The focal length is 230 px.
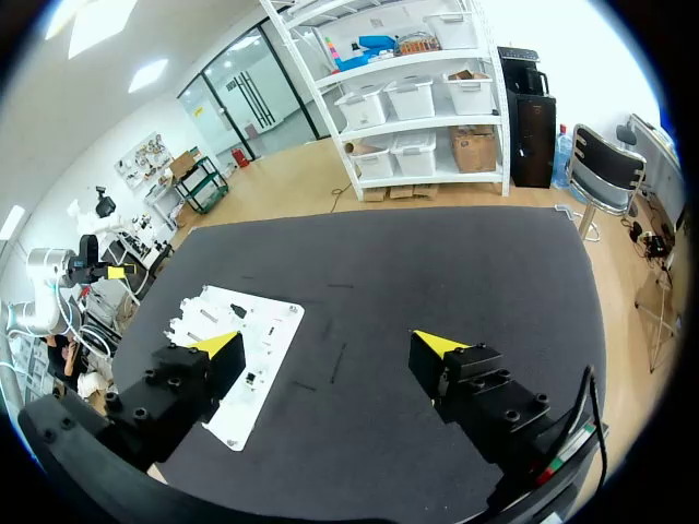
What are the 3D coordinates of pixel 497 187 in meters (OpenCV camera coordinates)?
(1.075, -0.454, 1.225)

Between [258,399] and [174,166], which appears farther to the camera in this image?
[174,166]

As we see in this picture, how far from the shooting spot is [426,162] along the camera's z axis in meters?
1.27

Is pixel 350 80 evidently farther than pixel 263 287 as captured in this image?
Yes

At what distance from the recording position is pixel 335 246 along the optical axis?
0.43m

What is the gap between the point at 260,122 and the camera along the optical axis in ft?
9.99

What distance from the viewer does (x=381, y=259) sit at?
36.6cm

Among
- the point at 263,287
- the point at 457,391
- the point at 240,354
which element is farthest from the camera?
the point at 263,287

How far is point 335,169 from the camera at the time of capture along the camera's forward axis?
2159 mm

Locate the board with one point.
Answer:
(268, 329)

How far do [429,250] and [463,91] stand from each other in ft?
3.63

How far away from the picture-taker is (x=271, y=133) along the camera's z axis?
3182 millimetres

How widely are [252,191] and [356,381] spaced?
2.80 meters

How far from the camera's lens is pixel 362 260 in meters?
0.38

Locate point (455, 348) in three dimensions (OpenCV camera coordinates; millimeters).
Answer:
(49, 38, 80)

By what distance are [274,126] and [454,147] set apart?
2.83 meters

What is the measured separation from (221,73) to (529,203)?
4.09m

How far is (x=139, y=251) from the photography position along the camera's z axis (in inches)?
96.34
